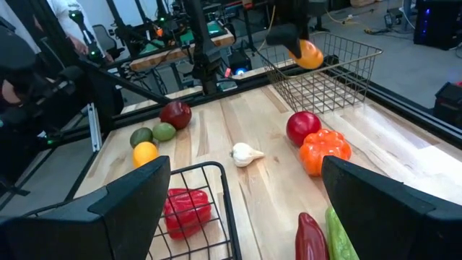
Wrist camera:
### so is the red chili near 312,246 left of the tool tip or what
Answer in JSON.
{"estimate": false}

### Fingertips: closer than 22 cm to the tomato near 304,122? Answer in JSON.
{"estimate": false}

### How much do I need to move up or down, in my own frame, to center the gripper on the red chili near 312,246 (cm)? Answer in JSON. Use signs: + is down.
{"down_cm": 16.7}

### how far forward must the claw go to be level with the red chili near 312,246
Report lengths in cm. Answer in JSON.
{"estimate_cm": 10.8}

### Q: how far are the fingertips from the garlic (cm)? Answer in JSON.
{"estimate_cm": 33.8}

